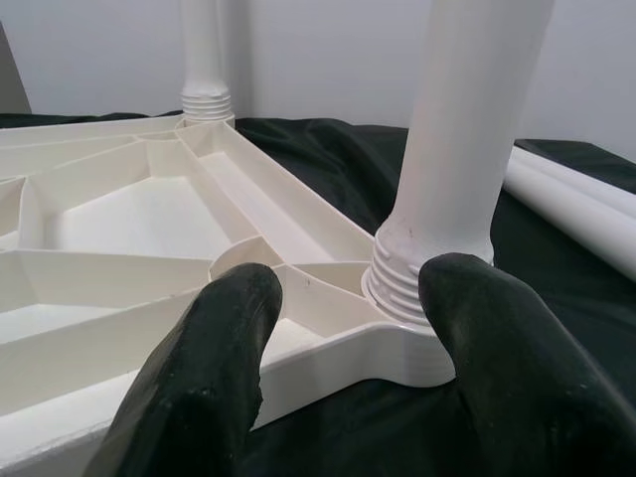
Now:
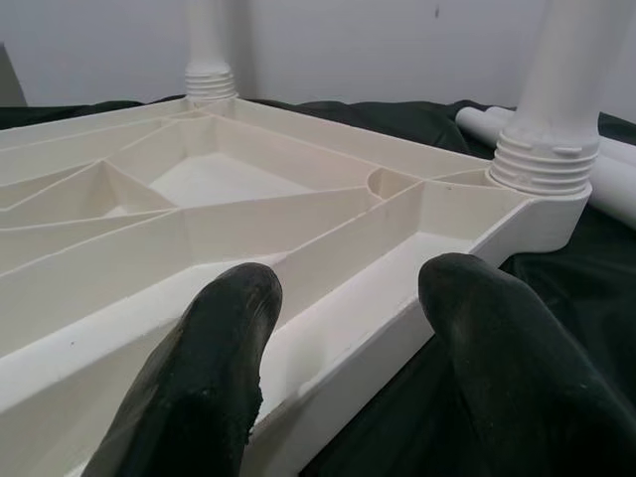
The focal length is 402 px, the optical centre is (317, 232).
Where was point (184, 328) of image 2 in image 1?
on the gripper
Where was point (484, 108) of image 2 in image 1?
hidden
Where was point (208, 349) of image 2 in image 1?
on the gripper
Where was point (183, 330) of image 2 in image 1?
on the gripper
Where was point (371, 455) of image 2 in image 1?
out of view
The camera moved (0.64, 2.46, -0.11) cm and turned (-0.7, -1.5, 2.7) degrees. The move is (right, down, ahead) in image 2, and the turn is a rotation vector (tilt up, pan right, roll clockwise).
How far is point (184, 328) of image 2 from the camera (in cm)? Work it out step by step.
Same point in image 1: it moves with the camera, so can't triangulate
Depth by eye ≈ 6.7 cm
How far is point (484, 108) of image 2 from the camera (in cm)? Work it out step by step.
Same point in image 1: hidden, so can't triangulate
Depth by eye ≈ 48.4 cm
